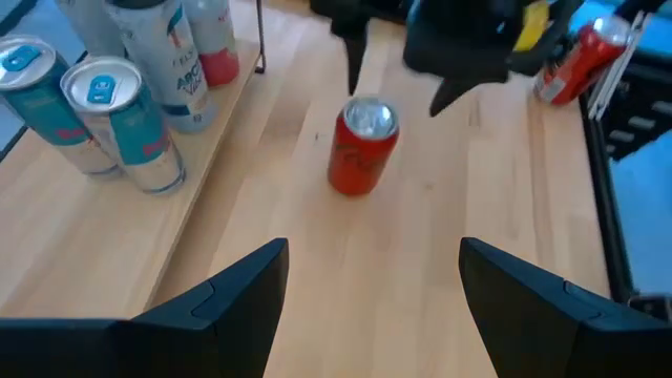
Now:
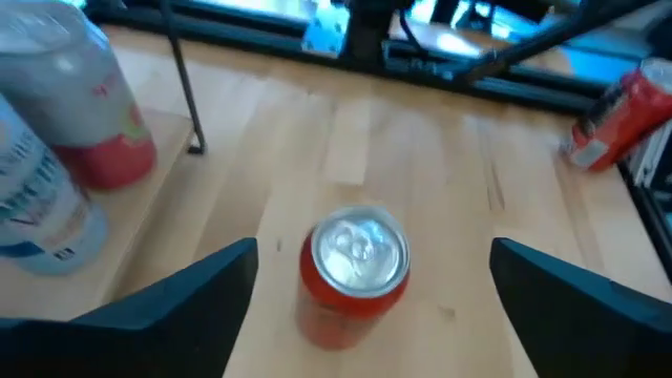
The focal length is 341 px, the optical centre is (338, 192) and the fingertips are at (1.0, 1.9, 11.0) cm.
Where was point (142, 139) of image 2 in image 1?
[234, 54]
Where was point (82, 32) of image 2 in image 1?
out of view
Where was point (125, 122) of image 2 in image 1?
[228, 40]
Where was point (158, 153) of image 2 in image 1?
[239, 67]
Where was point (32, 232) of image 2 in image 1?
[188, 99]
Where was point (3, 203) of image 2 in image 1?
[183, 76]
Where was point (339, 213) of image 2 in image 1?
[361, 97]
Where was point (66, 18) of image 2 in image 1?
out of view
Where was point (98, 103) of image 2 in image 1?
[219, 26]
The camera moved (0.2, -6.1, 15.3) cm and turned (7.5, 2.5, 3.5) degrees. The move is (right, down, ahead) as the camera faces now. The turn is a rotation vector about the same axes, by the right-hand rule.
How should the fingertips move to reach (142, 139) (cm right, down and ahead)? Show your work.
Same point in image 1: (234, 54)
Lens distortion: small
Corrected for the turn = (234, 54) rotated by (-7.5, -2.5, -3.5) degrees = (216, 109)
Disparity in x = 216 - 142 = 74 px
Pixels from centre = 216 - 338 = -122 px
Depth = (focal length * move right - pixels from centre * move ahead) / disparity = (341 * 0.2 - (-122) * 15.3) / 74 = (68.2 - (-1866.6)) / 74 = 1934.8 / 74 = 26.1 cm
Right of the camera ≈ -15.2 cm
Down from the camera ≈ -4.2 cm
From the fingertips = (right, down, depth) - fingertips = (-15.2, -4.2, 26.1) - (1.0, 1.9, 11.0) = (-16.2, -6.1, 15.1) cm
Between the fingers? no
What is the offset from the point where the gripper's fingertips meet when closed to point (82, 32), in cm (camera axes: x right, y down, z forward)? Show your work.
Same point in image 1: out of view, so can't triangulate
Depth ≈ 19.5 cm
Right of the camera ≈ -14.9 cm
Down from the camera ≈ -9.3 cm
From the fingertips = (right, down, depth) - fingertips = (-14.9, -9.3, 19.5) - (1.0, 1.9, 11.0) = (-15.9, -11.2, 8.5) cm
Between the fingers? no
